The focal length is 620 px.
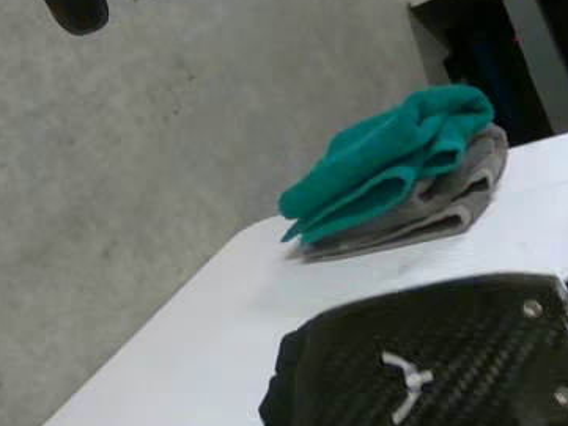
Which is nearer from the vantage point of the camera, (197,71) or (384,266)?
(384,266)

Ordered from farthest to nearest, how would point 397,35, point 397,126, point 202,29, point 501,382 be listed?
point 397,35 → point 202,29 → point 397,126 → point 501,382

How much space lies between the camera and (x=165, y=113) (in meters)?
0.931

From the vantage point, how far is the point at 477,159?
2.054 ft

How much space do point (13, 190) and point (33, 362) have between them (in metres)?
0.195

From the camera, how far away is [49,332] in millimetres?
731

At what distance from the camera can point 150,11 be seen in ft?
3.104

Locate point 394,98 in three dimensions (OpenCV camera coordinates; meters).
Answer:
(0.275, -0.287, 1.514)

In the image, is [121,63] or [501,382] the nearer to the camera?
[501,382]

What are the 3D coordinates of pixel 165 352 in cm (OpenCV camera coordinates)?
(-12.9, 15.4, 70.5)

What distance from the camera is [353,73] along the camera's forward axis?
137.9 cm

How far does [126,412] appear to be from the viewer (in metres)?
0.618

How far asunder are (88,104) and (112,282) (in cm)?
23.7

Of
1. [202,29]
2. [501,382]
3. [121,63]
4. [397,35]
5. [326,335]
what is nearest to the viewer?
[501,382]

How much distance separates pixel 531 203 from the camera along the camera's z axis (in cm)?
57.7

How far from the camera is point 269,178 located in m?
1.084

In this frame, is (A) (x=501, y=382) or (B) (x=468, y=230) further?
(B) (x=468, y=230)

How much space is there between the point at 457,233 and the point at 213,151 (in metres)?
0.501

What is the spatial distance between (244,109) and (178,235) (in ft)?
0.921

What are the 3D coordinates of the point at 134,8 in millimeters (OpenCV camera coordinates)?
(-224, -307, 922)

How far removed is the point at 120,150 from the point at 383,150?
0.419m

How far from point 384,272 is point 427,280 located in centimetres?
6.1

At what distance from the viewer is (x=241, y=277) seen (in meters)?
0.791
